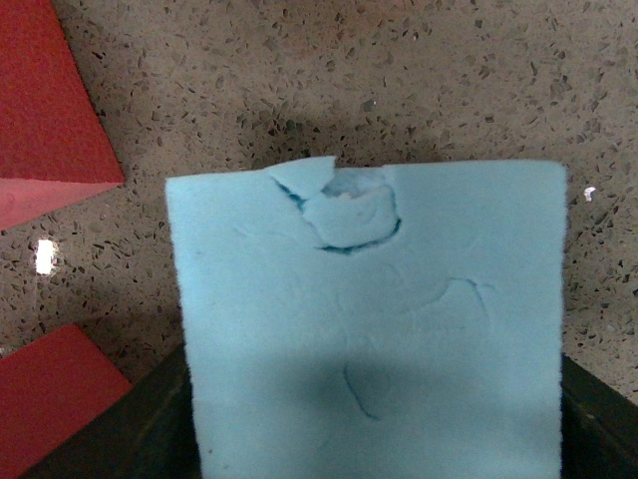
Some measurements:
(1) Distance of the spot at pixel 206,372 from camera < 0.95 in? Answer in JSON.
Solution: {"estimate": false}
(2) the camera and the spot at pixel 360,107 more than 11 in apart? Answer in JSON.
Solution: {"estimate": false}
(3) Depth estimate for the spot at pixel 321,113, please. [inches] Answer in JSON.
Solution: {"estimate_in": 4.5}
(4) What's the depth of the spot at pixel 295,77 in this frame (inches)? Answer in JSON.
Solution: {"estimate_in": 4.4}
(5) Give me the range from the camera to the spot at pixel 184,86. [inches] Answer in JSON.
Solution: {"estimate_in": 4.4}
(6) How much distance separates the camera from the spot at pixel 286,52 (inches)? Answer in JSON.
Solution: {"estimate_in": 4.4}
